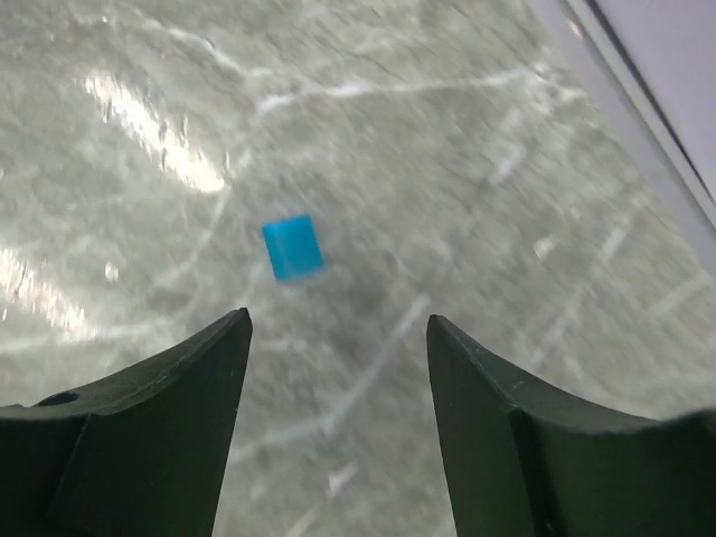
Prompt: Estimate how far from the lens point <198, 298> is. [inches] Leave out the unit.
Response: 9.1

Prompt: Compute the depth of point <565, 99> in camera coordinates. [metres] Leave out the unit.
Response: 0.276

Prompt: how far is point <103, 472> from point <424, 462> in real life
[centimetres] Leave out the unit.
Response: 25.2

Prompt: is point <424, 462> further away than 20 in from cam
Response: no

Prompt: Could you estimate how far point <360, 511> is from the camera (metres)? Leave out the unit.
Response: 0.276

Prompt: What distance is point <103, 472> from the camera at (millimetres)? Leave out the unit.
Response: 64

